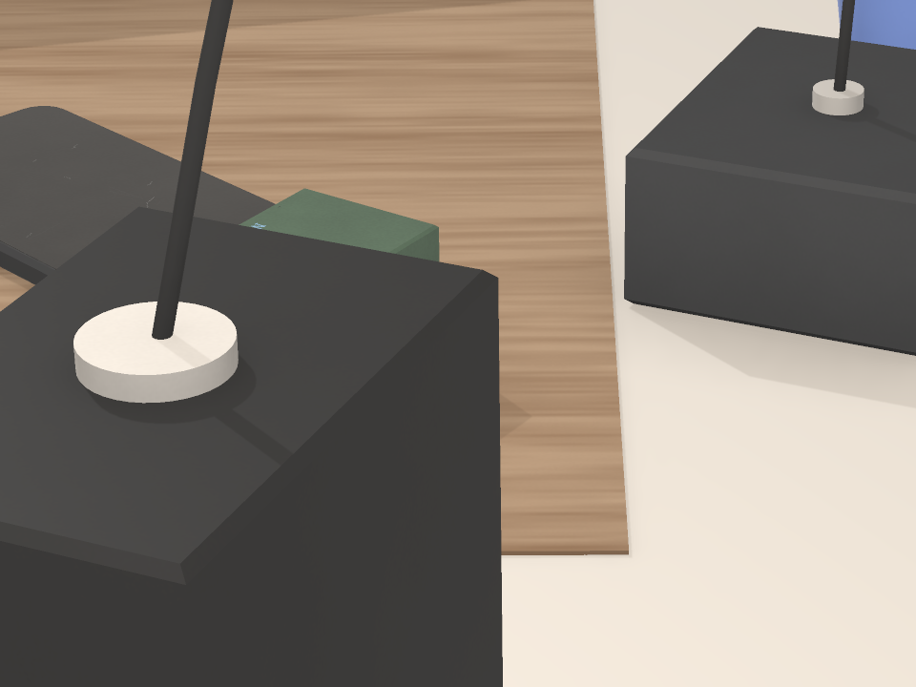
Operator: I'd like the distance from the camera to the surface at [783, 685]. Measure in mm.
Robot: 652
Operator: I'd like the distance from the camera to the surface at [166, 261]. Measure in mm.
Robot: 480
Operator: I'd like the distance from the camera to the surface at [354, 24]. Measure in mm.
Robot: 1011
Operator: I'd like the distance from the camera to the surface at [790, 303]. Measure in mm.
Robot: 797
Operator: I'd like the distance from the camera to the surface at [371, 304]. Measure in mm.
Robot: 505
Operator: I'd like the distance from the camera to the surface at [867, 44]. Measure in mm.
Robot: 864
Operator: Compute the depth of the surface at [878, 245] in camera coordinates. Measure in mm.
Robot: 779
Operator: Please determine how far apart the surface at [371, 304] and the surface at [783, 685] are. Measure in mm.
Robot: 188
